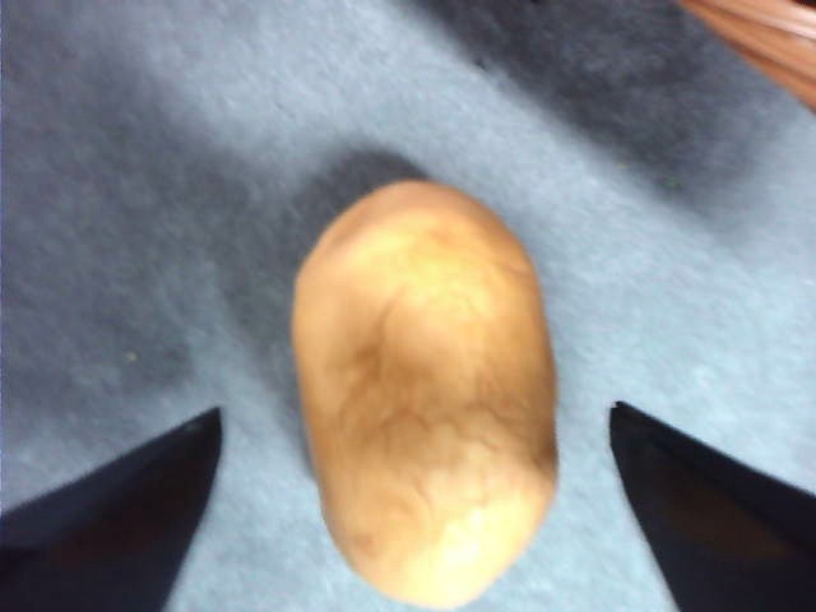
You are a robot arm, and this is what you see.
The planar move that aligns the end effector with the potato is zero centimetres right and two centimetres up.
